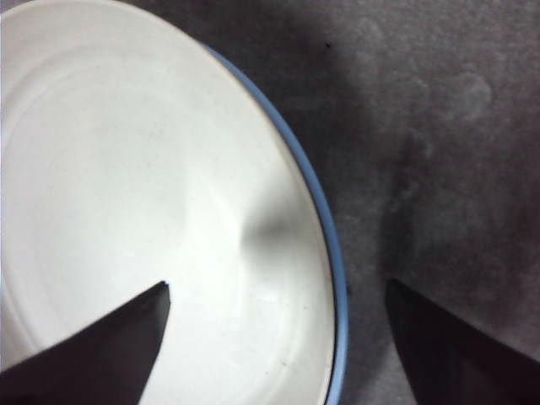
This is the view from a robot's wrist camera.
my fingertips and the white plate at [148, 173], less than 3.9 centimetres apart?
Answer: no
